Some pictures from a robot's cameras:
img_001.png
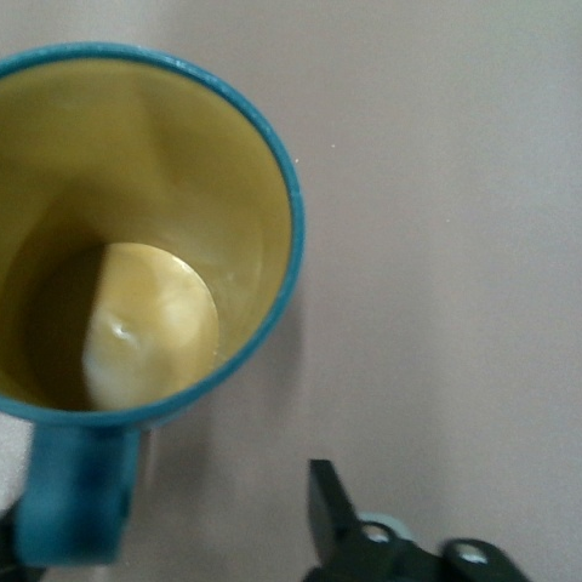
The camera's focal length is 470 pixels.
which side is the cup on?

Left

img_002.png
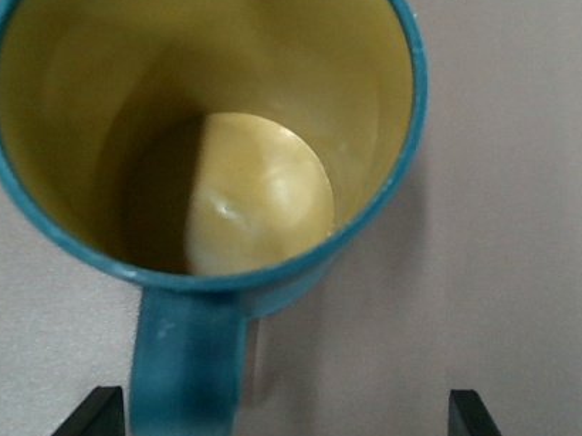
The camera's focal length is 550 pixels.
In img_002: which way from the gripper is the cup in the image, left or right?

Left

